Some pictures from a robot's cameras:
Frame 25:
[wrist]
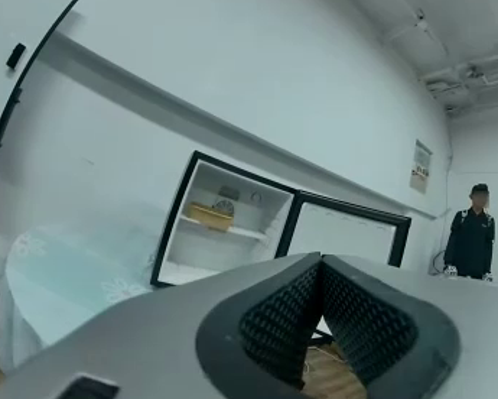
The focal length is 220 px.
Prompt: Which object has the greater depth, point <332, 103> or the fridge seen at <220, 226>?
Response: point <332, 103>

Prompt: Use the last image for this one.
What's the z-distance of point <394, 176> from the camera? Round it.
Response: 1.7 m

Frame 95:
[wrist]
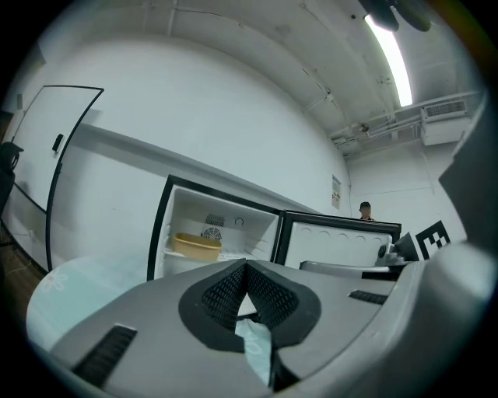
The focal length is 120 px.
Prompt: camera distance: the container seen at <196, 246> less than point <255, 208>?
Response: yes

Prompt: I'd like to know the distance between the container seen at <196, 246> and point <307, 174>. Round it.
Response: 1.4 m

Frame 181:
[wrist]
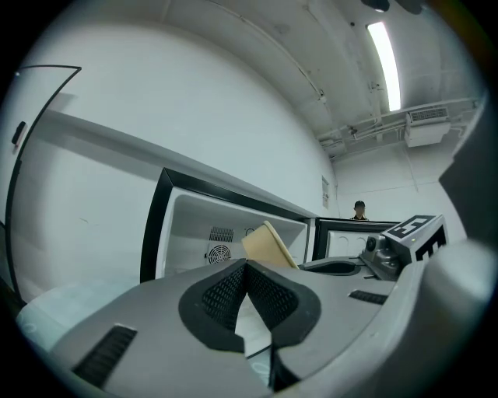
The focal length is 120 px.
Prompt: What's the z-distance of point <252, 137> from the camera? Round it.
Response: 0.9 m

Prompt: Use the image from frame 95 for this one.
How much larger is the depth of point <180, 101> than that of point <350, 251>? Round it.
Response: 0.4 m

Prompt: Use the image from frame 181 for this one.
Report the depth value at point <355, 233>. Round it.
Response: 0.3 m

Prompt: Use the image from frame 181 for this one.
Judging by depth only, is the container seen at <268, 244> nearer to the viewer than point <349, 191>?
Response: yes

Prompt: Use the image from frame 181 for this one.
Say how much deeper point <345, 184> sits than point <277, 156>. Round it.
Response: 1.1 m

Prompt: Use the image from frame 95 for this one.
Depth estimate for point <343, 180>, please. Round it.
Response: 2.0 m

